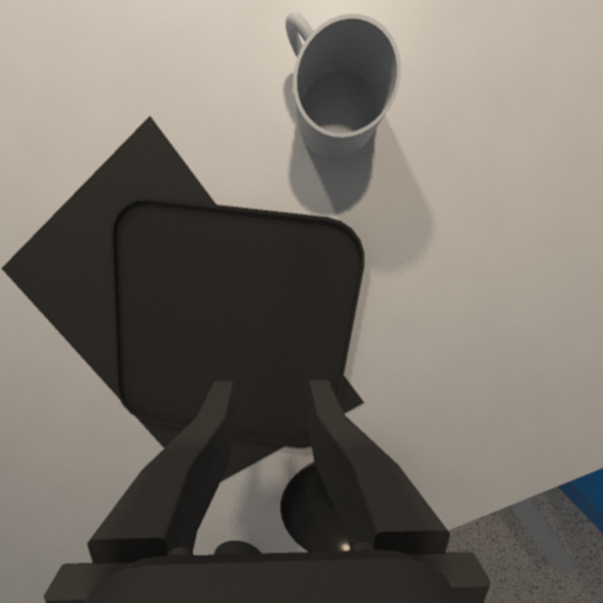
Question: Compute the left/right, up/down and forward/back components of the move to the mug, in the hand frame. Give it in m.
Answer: 0.075 to the right, 0.205 up, 0.244 forward

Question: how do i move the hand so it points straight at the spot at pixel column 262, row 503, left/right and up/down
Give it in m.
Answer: 0.016 to the left, 0.359 down

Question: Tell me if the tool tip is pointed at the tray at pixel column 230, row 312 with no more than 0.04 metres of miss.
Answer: no

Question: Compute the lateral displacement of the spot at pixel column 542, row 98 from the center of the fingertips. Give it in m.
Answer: 0.270 to the right

